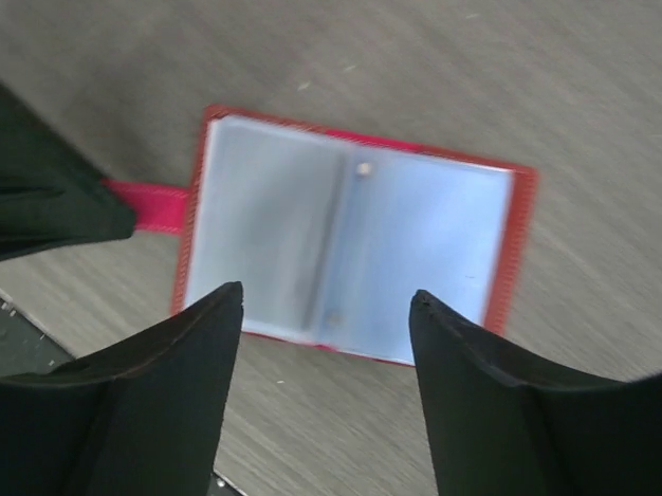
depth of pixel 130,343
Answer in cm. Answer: Around 9.2 cm
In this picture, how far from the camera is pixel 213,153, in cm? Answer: Around 19.3 cm
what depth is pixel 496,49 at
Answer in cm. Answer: Around 19.4 cm
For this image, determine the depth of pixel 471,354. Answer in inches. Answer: Around 3.4 in
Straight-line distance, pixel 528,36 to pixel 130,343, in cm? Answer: Around 21.0 cm
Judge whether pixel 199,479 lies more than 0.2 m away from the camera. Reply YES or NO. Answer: NO
